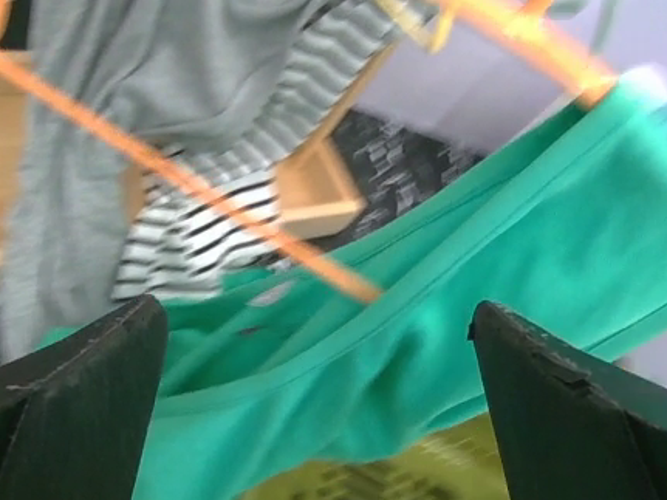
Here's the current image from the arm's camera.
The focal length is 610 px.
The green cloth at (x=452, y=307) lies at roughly 21.4cm from the camera.
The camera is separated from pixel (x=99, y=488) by 10.6cm.
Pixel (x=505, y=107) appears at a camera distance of 96.7cm.
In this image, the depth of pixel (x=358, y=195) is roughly 82.0cm.
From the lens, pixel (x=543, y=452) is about 10.6cm away.
